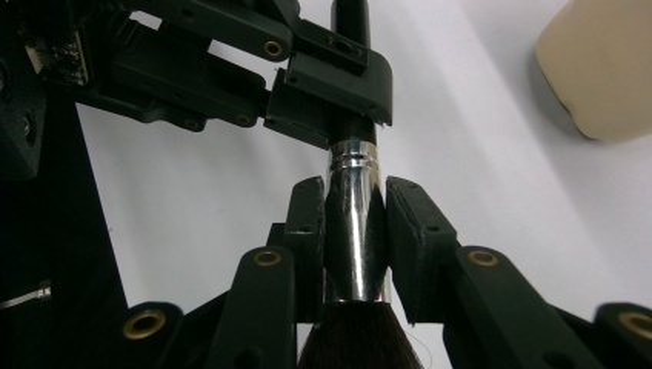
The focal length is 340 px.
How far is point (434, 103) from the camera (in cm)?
21.5
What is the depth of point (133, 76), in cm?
11.4
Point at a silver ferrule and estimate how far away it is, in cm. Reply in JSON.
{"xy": [354, 249], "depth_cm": 8.1}
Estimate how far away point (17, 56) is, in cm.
9.5
